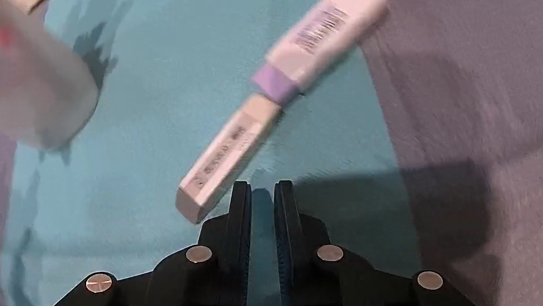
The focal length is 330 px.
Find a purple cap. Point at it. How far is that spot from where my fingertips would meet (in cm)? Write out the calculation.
Where the fingertips would meet: pixel (263, 195), depth ~ 12.9 cm
Purple cap: pixel (270, 80), depth ~ 14.3 cm
Forward = object depth - fingertip depth = 14.3 - 12.9 = 1.4 cm
Right of the fingertips ~ 0.3 cm
Down from the fingertips ~ -4.8 cm
Distance = sqrt(forward**2 + right**2 + down**2) = sqrt(1.4**2 + 0.3**2 + (-4.8)**2) = 5.0 cm
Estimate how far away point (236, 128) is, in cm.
14.1
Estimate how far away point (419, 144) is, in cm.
12.4
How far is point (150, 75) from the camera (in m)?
0.18
